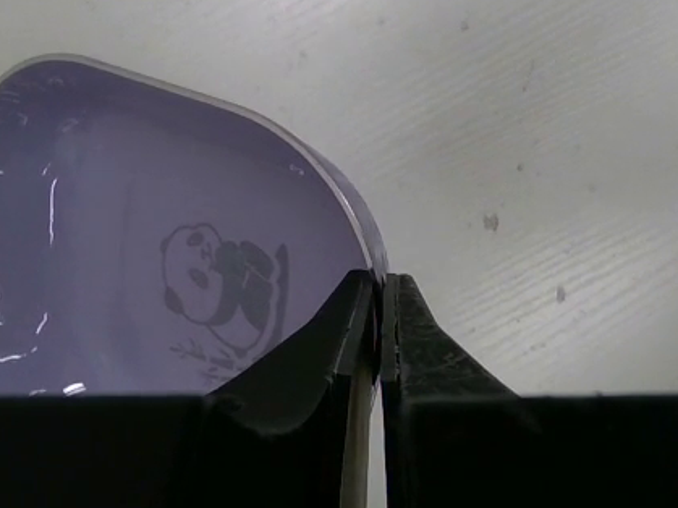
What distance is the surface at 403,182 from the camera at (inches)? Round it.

10 in.

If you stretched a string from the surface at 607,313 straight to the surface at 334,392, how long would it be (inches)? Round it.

9 in.

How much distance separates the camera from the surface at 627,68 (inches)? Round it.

10 in.

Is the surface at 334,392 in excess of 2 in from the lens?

Yes.

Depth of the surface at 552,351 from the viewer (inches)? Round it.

11 in.

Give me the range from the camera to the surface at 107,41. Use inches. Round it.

10 in.

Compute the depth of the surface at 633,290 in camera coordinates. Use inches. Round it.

11 in.

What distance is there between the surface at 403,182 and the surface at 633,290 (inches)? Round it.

5 in.

